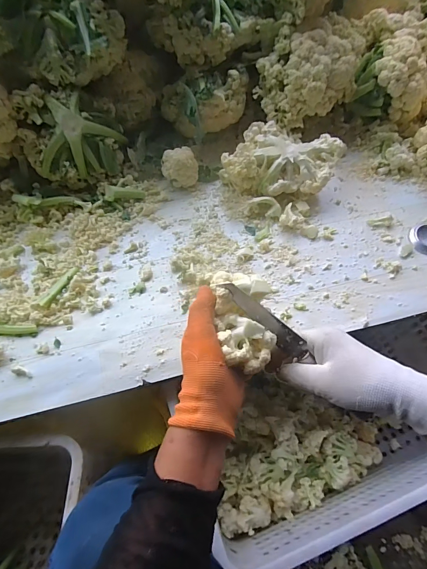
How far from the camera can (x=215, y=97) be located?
2.011 ft

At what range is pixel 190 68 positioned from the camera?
2.074 ft

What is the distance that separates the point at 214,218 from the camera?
2.069 ft

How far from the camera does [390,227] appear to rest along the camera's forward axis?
2.034 ft

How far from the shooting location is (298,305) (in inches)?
21.45

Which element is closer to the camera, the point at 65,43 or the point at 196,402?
the point at 196,402

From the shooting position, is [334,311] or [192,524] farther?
[334,311]

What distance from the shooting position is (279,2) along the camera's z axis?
0.587m

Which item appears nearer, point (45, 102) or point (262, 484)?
point (45, 102)

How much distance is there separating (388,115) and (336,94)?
0.427 feet

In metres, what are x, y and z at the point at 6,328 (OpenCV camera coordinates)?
(-0.312, 0.067, 0.523)

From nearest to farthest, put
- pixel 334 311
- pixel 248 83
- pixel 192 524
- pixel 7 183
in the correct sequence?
1. pixel 192 524
2. pixel 334 311
3. pixel 7 183
4. pixel 248 83

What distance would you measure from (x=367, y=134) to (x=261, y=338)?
0.594 metres

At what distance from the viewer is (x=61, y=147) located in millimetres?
575

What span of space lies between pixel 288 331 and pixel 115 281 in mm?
330

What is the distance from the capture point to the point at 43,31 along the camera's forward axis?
1.766ft

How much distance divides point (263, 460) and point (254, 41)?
0.771 metres

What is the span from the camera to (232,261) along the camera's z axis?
1.922 ft

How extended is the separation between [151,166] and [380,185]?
17.28 inches

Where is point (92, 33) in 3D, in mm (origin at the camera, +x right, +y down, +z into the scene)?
(-185, -384, 529)

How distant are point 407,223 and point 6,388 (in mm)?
707

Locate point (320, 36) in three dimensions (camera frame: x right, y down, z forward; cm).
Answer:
(18.4, -42.5, 59.4)

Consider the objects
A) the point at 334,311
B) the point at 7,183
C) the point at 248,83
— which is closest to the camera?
the point at 334,311
